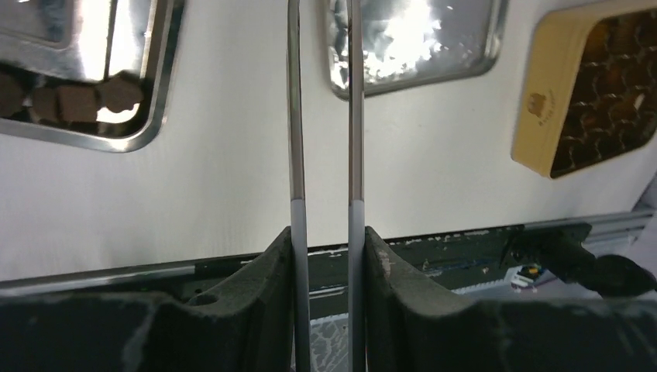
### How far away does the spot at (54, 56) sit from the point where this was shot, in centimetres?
The camera is 22.2 centimetres from the spot at (54, 56).

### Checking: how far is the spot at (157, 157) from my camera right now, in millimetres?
I'd say 280 millimetres.

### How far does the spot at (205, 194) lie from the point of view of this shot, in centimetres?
Roughly 31.2 centimetres.

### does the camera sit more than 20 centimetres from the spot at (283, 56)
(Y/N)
Y

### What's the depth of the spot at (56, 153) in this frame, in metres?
Approximately 0.252 metres.

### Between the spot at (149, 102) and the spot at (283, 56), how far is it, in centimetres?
Roughly 11.0 centimetres.

